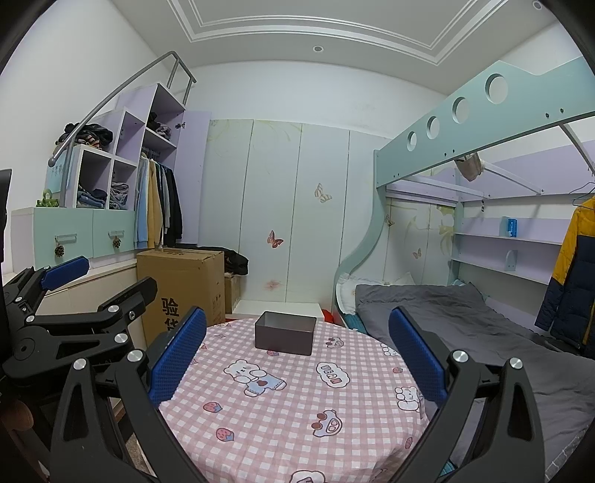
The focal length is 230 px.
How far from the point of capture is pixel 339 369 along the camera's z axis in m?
0.451

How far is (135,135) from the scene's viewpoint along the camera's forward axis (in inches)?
42.25

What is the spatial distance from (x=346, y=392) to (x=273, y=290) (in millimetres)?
1452

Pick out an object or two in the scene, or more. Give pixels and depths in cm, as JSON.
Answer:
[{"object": "cloth", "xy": [298, 409], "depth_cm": 31.9}]

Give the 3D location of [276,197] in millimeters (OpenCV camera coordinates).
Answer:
(-160, -350, 1739)

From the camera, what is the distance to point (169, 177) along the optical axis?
143.2cm

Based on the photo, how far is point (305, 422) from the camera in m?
0.284

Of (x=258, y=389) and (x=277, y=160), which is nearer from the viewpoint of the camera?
(x=258, y=389)

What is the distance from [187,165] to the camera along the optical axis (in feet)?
5.255

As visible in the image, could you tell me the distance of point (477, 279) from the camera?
1.502m

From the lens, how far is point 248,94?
1.675 meters

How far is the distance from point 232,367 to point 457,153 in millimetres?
1061

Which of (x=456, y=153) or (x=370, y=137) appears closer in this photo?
(x=456, y=153)

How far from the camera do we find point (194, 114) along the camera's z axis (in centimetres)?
156.3

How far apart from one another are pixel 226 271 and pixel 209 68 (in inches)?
75.27

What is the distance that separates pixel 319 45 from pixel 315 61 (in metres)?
0.239

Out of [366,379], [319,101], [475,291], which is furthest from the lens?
[319,101]

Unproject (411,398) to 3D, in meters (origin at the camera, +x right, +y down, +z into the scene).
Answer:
(0.220, 0.299, 0.326)
